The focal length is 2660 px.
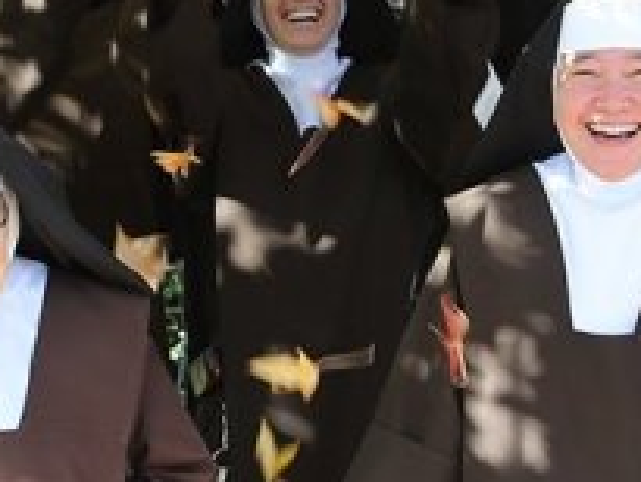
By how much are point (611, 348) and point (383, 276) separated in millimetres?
1662

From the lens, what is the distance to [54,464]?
473 centimetres

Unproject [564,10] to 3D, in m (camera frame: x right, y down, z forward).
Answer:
(0.46, -0.43, 4.98)

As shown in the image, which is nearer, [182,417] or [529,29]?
[182,417]

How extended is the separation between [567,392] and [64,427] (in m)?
0.91

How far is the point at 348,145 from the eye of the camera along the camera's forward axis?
6.47 metres

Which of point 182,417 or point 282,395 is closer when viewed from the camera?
point 182,417

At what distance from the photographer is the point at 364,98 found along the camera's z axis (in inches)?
256

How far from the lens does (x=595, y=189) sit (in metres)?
4.93

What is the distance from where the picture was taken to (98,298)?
4.87m

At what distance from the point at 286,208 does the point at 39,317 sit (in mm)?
1692

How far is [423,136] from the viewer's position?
6.29 m

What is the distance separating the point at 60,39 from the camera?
22.5 ft

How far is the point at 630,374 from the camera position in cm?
483

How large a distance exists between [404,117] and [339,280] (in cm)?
44

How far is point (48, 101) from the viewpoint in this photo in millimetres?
6897

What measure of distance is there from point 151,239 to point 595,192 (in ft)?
6.94

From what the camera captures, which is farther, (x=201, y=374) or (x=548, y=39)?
(x=201, y=374)

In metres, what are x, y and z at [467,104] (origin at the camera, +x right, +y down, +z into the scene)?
(0.34, -0.32, 6.17)

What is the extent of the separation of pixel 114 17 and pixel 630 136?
2.33 m

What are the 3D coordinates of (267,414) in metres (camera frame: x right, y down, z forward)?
(-0.13, 0.42, 6.52)
